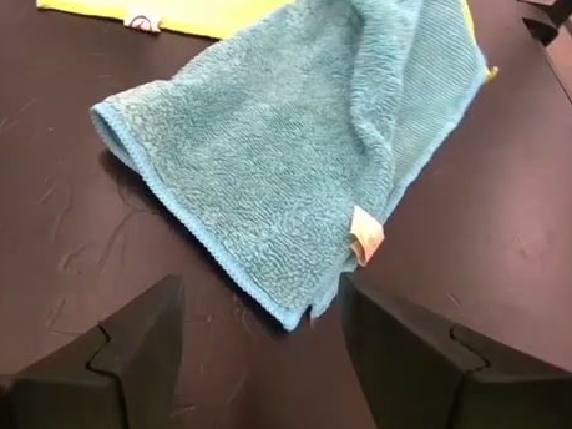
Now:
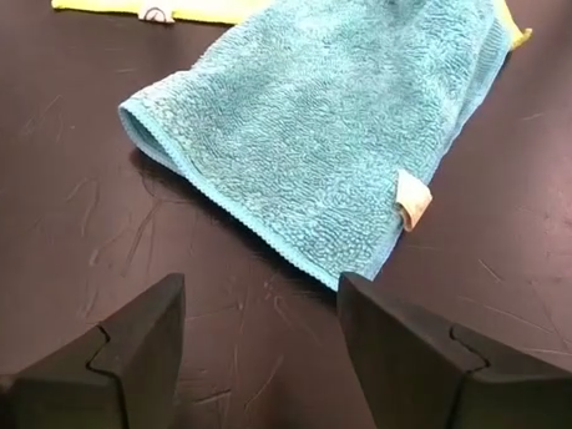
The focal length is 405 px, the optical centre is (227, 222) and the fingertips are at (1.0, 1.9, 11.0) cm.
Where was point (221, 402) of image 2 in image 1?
[184, 415]
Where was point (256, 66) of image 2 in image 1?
[234, 83]
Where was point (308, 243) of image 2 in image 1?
[255, 266]
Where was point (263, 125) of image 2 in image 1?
[233, 140]
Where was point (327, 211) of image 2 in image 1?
[279, 236]
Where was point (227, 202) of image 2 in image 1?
[183, 214]
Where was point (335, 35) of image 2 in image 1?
[314, 63]
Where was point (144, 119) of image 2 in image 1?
[112, 121]
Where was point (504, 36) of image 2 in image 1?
[477, 70]
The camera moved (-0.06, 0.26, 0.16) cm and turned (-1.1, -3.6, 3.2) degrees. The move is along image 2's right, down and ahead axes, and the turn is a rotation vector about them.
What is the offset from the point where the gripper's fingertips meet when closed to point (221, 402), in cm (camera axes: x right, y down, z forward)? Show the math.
Match in image 1: (184, 415)
Lens distortion: small
With the camera's turn undone = (184, 415) rotated by (1.1, 3.6, -3.2) degrees = (220, 406)
Shift in y = 406 - 402 = 4 px, too small to triangulate
Depth: about 15.2 cm
Right of the camera = (x - centre x) * depth / focal length = (221 - 227) * 15.2 / 405 = -0.2 cm
Down from the camera = (y - centre y) * depth / focal length = (402 - 222) * 15.2 / 405 = 6.8 cm
Offset = (right, down, depth) - fingertips = (-0.2, 6.8, 15.2) - (1.0, 1.9, 11.0) = (-1.2, 4.9, 4.2) cm
Would the fingertips close on that exact spot? no
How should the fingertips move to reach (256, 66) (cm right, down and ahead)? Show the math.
Match in image 1: (234, 83)
Lens distortion: small
With the camera's turn undone = (234, 83) rotated by (1.1, 3.6, -3.2) degrees = (252, 73)
Shift in y = 73 - 66 = 7 px, too small to triangulate
Depth: about 22.0 cm
Right of the camera = (x - centre x) * depth / focal length = (256 - 227) * 22.0 / 405 = 1.6 cm
Down from the camera = (y - centre y) * depth / focal length = (66 - 222) * 22.0 / 405 = -8.5 cm
Offset = (right, down, depth) - fingertips = (1.6, -8.5, 22.0) - (1.0, 1.9, 11.0) = (0.6, -10.4, 11.0) cm
Would the fingertips close on that exact spot? no
